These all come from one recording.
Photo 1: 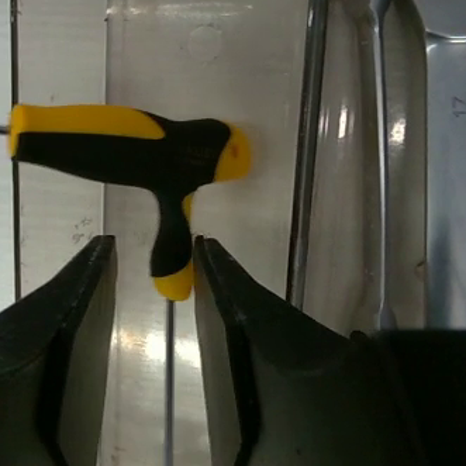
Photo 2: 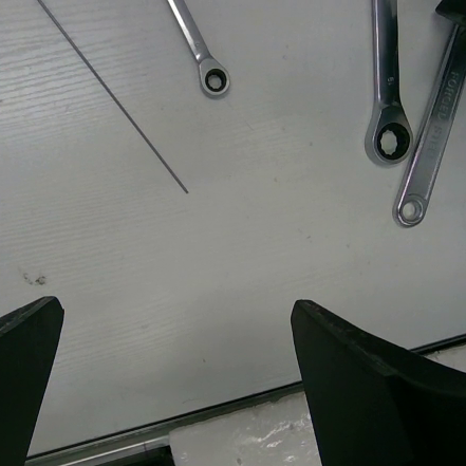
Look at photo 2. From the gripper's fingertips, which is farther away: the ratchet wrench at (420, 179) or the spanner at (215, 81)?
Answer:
ratchet wrench
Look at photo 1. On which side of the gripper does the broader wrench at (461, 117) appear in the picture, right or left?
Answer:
right
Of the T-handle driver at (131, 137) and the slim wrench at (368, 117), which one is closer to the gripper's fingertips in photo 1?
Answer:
T-handle driver
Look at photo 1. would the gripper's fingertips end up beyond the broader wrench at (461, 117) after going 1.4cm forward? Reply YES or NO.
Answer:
NO
